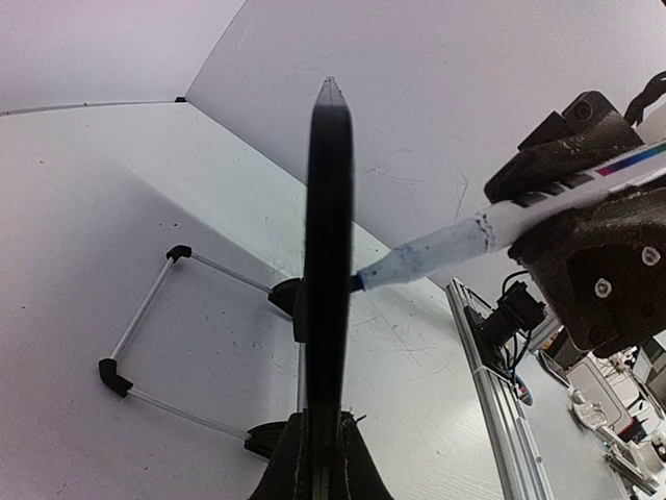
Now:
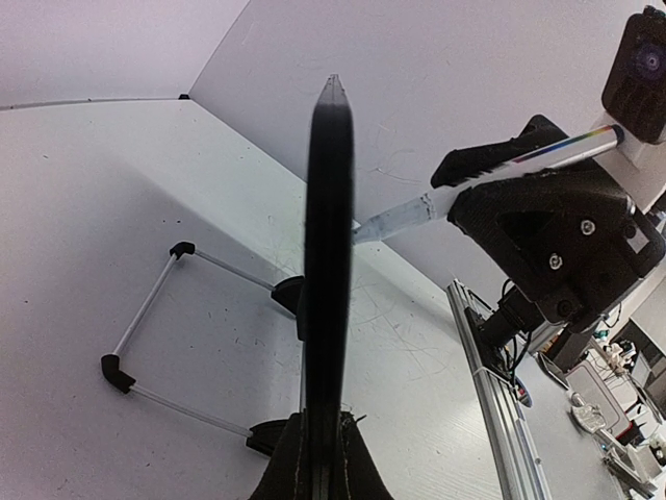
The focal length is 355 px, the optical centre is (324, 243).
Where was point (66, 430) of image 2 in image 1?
[64, 435]
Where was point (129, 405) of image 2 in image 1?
[127, 409]
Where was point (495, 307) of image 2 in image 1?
[495, 306]
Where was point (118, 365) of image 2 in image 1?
[115, 369]
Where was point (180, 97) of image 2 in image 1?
[176, 100]
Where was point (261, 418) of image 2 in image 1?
[259, 420]
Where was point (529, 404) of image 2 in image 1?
[529, 402]
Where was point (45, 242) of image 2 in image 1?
[42, 247]
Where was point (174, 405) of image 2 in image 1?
[171, 409]
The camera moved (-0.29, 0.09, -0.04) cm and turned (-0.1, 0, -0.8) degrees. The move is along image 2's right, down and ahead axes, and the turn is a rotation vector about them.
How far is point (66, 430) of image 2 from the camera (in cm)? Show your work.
Same point in image 1: (64, 435)
Lens distortion: too large to triangulate
Estimated depth ~ 13.2 cm
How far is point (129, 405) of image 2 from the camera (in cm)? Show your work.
Same point in image 1: (127, 409)
Lens distortion: too large to triangulate
Estimated depth ~ 17.0 cm
